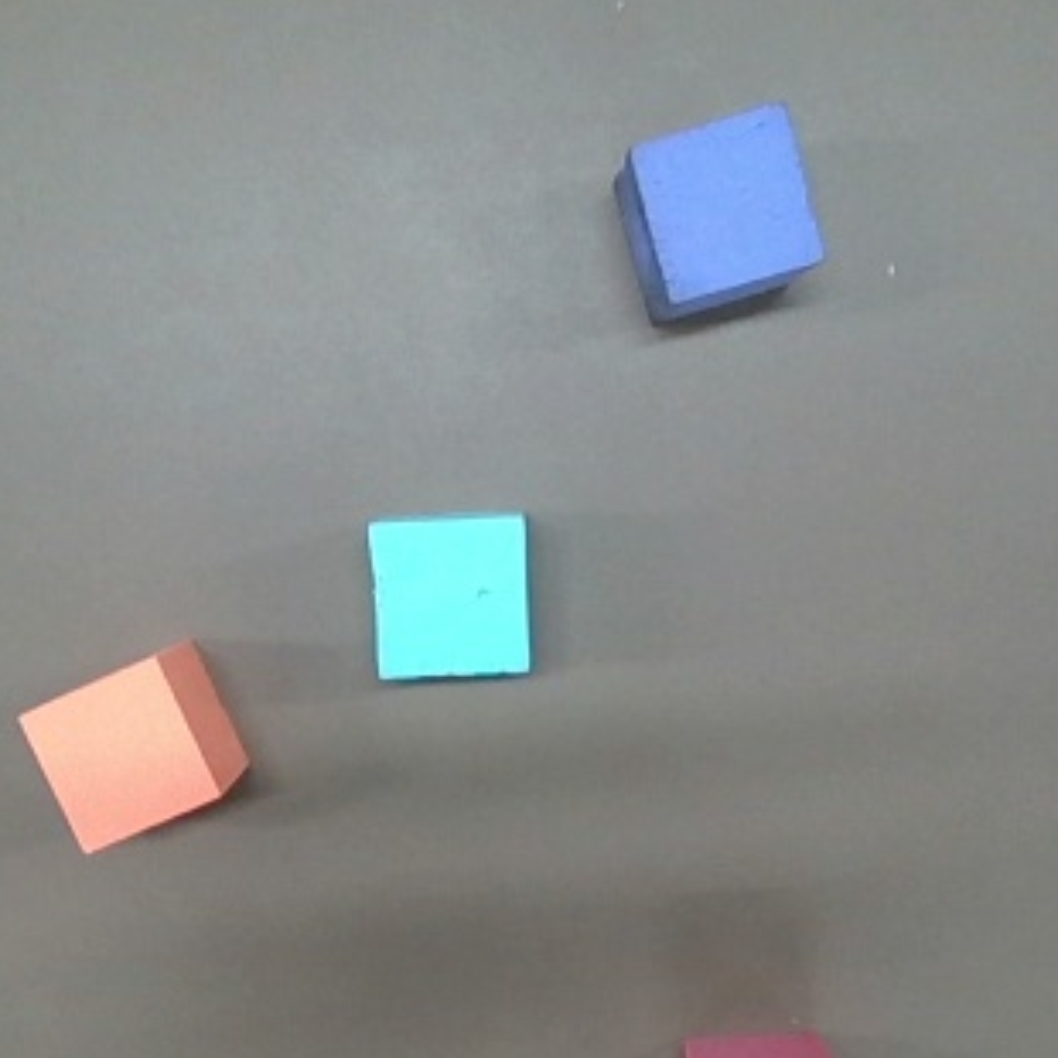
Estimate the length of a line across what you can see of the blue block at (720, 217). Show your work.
Real span ≈ 6.3 cm
Opposite edges: (693, 130), (746, 300)
Span in pixels = √((746 − 693)² + (300 − 130)²) = 178 px
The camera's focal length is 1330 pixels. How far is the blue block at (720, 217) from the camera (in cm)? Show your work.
Depth = focal length × real span / span in pixels = 1330 × 6.3 / 178 = 47.1 cm
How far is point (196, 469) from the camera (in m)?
0.550
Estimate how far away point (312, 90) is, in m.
0.529
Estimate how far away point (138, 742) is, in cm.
50.3
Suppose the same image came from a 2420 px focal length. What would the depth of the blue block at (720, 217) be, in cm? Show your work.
Depth = focal length × real span / span in pixels = 2420 × 6.3 / 178 = 85.7 cm
